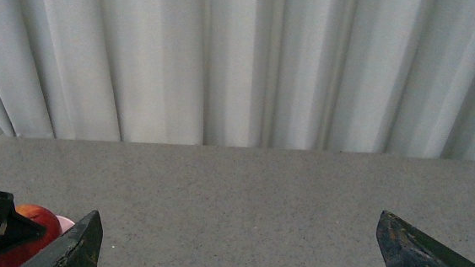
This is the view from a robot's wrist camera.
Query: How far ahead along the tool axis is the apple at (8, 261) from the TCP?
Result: ~6.8 in
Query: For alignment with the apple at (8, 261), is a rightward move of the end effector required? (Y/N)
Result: N
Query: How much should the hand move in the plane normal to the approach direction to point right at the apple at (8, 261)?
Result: 8.7 in left; 8.7 in down
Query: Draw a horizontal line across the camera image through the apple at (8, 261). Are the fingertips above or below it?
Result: above
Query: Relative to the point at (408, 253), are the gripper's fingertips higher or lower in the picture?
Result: higher
